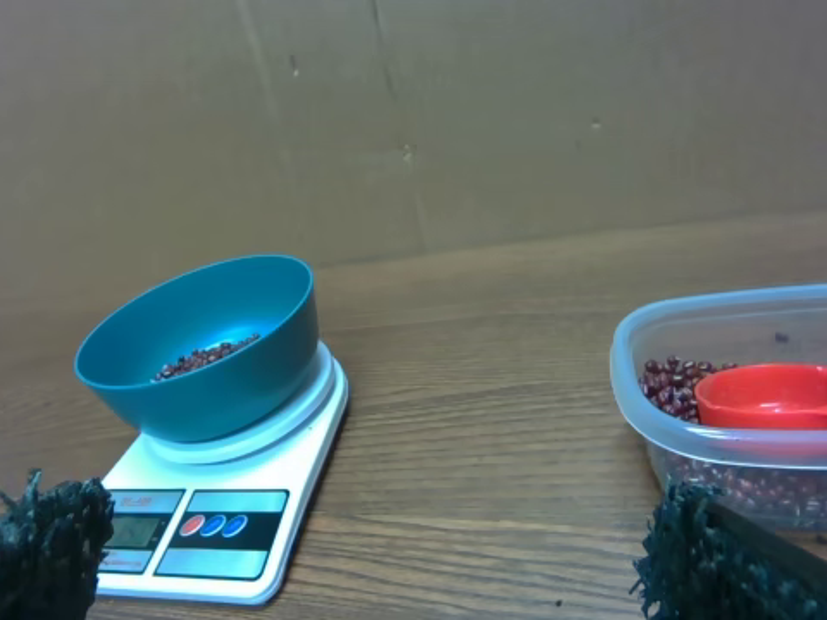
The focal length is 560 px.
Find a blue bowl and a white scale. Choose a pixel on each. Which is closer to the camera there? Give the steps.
Blue bowl: at (242, 298), depth ≈ 46.4 cm
White scale: at (211, 498), depth ≈ 34.1 cm
Compare the depths: 34.1 < 46.4
Closer: white scale
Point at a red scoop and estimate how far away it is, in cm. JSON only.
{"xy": [796, 396], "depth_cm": 26.9}
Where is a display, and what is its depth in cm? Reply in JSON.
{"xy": [135, 527], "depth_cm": 33.8}
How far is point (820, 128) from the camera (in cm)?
49.5
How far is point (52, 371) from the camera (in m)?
0.61
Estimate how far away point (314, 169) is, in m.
0.63
